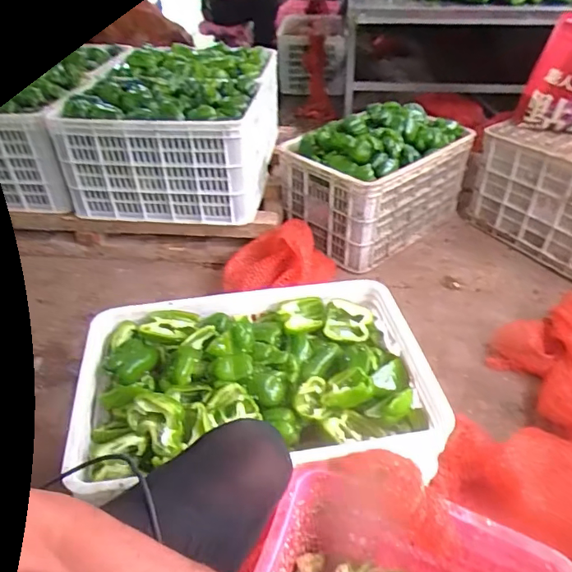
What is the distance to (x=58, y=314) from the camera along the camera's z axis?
1.25 metres

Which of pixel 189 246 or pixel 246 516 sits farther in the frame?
pixel 189 246

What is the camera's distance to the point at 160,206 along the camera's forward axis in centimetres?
129.4

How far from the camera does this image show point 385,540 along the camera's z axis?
0.71 metres

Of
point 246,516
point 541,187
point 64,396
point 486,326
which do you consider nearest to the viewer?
point 246,516

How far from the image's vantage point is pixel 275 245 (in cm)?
124.1

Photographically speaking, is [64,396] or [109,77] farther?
[109,77]

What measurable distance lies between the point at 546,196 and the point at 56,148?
1253 mm

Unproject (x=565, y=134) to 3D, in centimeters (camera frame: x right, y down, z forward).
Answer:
(75.8, -41.2, 139.1)

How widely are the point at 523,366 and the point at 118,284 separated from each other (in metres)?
1.01

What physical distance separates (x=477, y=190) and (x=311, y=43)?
0.97m

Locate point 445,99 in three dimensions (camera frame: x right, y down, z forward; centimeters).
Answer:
(60.9, -71.3, 196.1)

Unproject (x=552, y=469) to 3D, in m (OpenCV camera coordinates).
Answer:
(0.399, 0.275, 0.766)

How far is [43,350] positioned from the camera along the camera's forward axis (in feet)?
3.88

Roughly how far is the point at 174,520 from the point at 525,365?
925 millimetres

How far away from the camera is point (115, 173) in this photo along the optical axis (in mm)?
1227

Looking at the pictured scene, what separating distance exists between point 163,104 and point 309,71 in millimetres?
1037

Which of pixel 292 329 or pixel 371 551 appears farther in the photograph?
pixel 292 329

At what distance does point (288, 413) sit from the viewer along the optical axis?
75.8cm

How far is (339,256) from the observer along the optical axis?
1375mm

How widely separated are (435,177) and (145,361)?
0.95 m

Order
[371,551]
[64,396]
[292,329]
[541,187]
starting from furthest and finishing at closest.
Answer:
[541,187] → [64,396] → [292,329] → [371,551]

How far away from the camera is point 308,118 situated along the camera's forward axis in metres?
2.13
